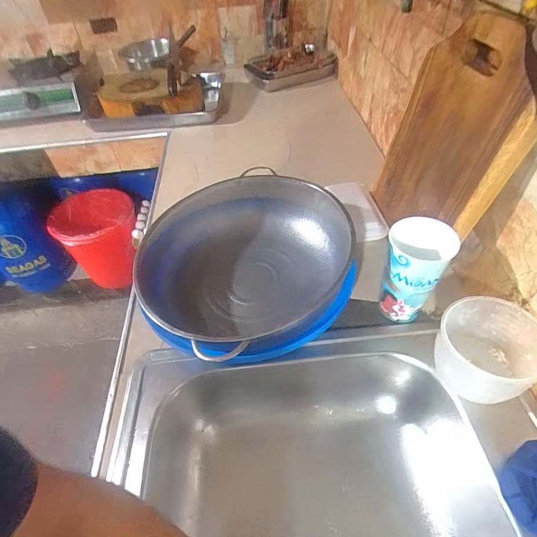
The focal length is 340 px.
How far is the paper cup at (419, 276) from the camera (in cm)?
51.6
